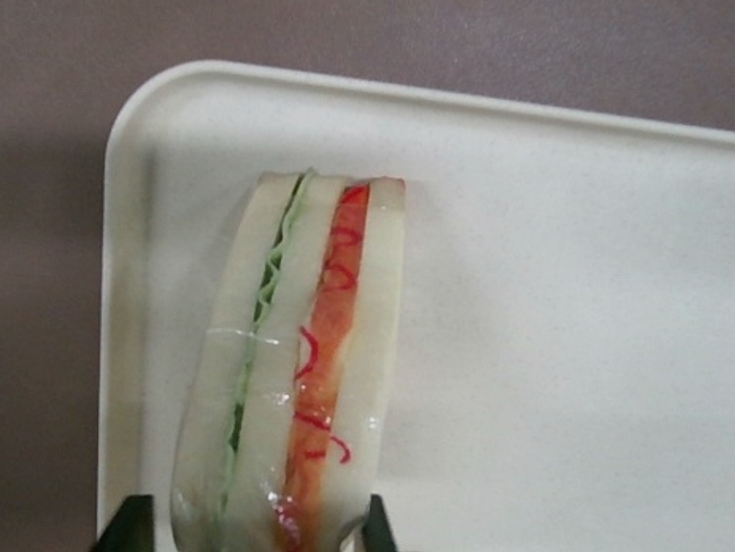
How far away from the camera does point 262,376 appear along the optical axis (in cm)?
13.8

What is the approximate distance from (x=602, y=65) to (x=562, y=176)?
36 mm

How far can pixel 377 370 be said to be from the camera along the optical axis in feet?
0.466

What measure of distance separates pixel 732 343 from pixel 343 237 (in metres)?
0.150

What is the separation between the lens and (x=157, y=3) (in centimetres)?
18.7

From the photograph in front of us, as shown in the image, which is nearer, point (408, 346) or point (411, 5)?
point (411, 5)

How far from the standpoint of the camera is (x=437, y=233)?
0.206 m

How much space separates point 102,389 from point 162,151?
0.086m

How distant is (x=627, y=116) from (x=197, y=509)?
0.171 meters

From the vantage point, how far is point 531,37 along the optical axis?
19.3 cm

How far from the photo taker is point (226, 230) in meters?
0.204

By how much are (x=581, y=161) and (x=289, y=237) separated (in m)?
0.103

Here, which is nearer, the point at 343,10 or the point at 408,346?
the point at 343,10

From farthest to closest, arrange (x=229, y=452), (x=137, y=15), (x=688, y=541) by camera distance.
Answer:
(x=688, y=541) > (x=137, y=15) > (x=229, y=452)

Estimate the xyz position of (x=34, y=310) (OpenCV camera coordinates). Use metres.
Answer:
(-0.117, 0.012, 0.210)

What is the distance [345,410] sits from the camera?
0.451ft

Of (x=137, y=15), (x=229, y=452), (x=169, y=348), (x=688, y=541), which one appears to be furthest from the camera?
(x=688, y=541)

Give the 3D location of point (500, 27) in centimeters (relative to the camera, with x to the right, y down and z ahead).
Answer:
(4.1, -7.7, 19.2)

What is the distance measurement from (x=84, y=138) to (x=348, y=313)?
0.115 m

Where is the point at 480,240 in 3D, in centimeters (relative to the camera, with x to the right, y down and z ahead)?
(3.7, -1.2, 20.7)

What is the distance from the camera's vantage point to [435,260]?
20.8cm

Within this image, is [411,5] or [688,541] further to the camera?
[688,541]

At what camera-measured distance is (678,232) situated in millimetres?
209
